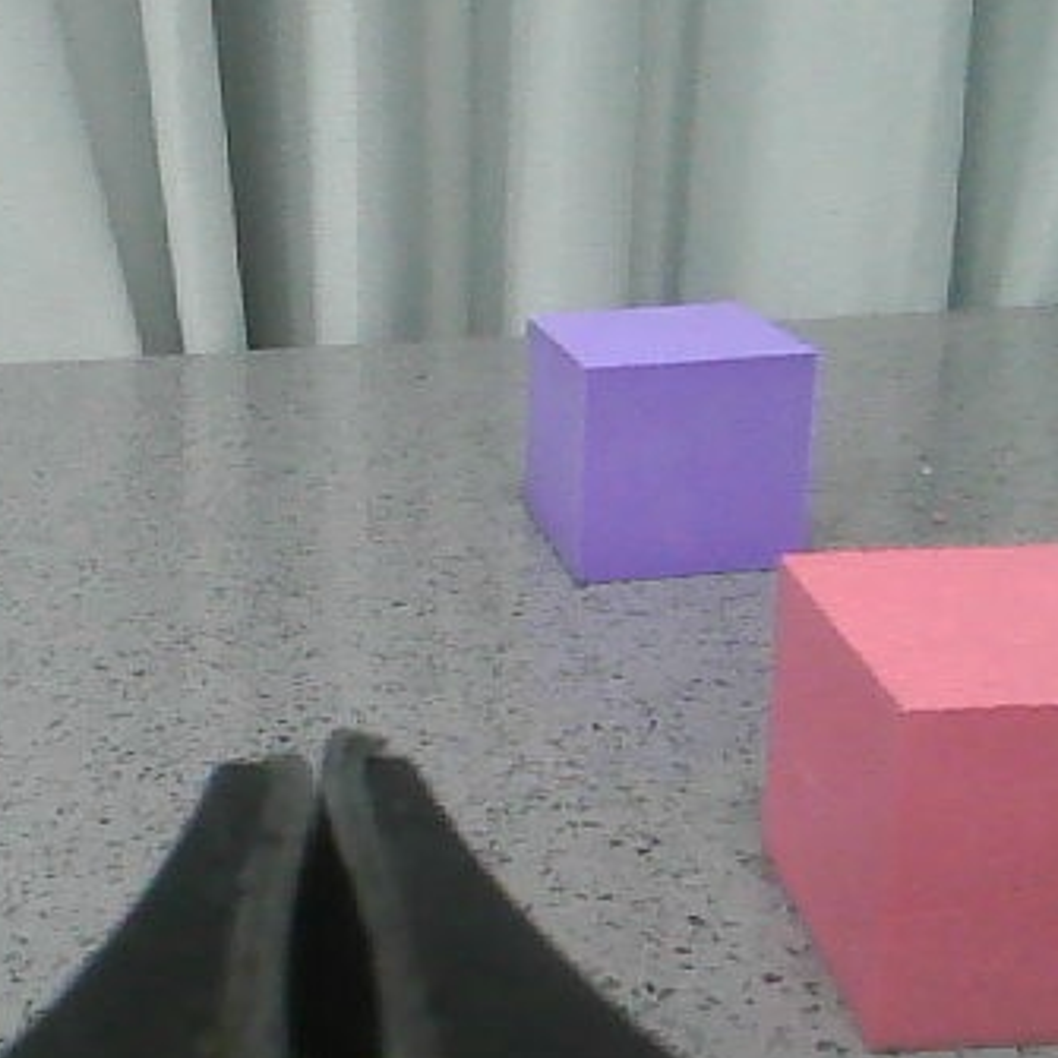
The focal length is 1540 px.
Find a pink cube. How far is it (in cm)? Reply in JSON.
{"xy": [1018, 787], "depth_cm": 22.3}
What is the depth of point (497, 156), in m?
0.664
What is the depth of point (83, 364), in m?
0.649
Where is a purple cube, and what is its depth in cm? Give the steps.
Position in the image: (671, 437)
Endpoints: (525, 443), (810, 443)
Size in pixels = 810 - 525 = 285 px
Real size ≈ 8.0 cm
Depth = focal length · real size / size in pixels = 1540 · 8.0 / 285 = 43.2 cm
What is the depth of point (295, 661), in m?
0.375
